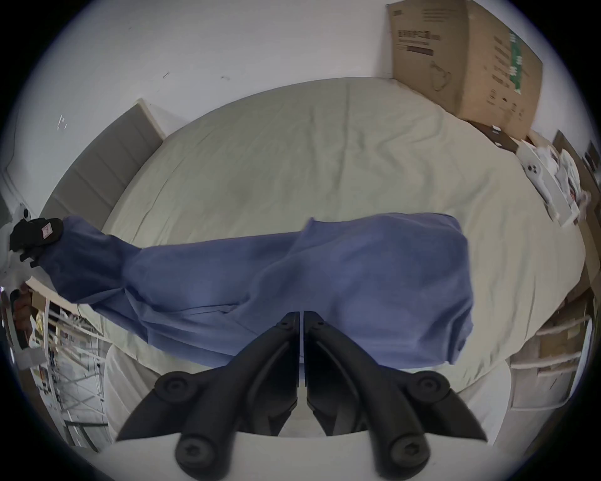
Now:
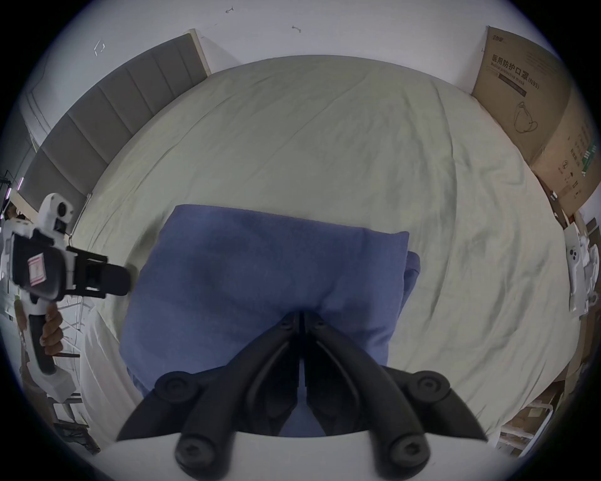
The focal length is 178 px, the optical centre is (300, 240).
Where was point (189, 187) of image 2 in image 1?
[165, 236]
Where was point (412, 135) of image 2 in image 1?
[308, 146]
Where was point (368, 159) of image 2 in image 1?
[270, 180]
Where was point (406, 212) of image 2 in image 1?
[296, 205]
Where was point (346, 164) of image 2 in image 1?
[255, 189]
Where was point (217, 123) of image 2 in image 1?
[176, 185]
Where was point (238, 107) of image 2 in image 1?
[188, 169]
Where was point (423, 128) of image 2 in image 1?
[320, 135]
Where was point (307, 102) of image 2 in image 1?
[234, 150]
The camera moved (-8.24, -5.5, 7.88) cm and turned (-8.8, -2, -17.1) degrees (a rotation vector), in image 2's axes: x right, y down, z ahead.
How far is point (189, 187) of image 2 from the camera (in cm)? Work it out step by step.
Same point in image 1: (165, 236)
Lens distortion: too large to triangulate
Depth by eye ≈ 20.2 cm
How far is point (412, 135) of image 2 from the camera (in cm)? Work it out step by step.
Same point in image 1: (308, 146)
Lens distortion: too large to triangulate
Depth by eye ≈ 20.4 cm
